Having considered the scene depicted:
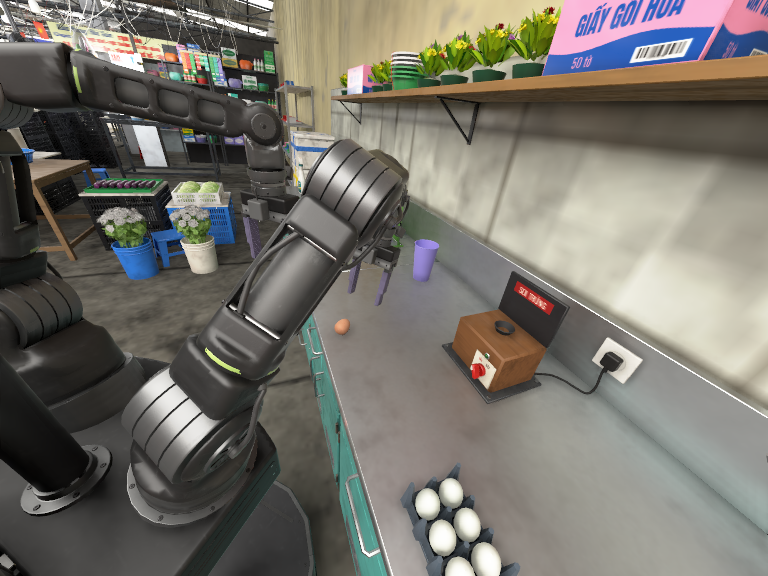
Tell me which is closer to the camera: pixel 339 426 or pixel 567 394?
pixel 567 394

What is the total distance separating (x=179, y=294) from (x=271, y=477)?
7.831ft

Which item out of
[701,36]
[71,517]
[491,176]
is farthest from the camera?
[491,176]

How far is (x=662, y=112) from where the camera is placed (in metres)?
0.592

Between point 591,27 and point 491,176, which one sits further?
point 491,176

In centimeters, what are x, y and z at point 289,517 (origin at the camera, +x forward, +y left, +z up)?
(91.1, 31.0, -75.3)

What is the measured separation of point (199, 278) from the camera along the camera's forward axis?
2530 mm

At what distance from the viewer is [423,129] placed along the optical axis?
143.6 cm

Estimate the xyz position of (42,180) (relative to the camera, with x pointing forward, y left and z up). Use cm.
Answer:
(233.7, 287.5, 90.5)

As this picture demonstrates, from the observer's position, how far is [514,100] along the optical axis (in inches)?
34.47

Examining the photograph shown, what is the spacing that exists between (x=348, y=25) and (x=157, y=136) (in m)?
6.102

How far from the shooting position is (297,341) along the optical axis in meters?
1.956

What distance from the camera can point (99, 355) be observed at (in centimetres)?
47.7

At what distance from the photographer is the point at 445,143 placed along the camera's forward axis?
4.211 ft

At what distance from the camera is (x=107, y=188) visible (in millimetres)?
2717

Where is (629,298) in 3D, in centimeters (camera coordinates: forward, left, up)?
(69.0, -61.0, -2.6)

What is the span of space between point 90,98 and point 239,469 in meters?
0.532

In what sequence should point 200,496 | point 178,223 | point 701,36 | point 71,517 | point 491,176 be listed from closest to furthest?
point 200,496, point 71,517, point 701,36, point 491,176, point 178,223

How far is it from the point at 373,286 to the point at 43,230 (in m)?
4.240

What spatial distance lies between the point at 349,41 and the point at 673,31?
8.488ft

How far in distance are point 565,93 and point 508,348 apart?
1.978 ft

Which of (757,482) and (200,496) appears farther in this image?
(757,482)

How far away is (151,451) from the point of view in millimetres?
273
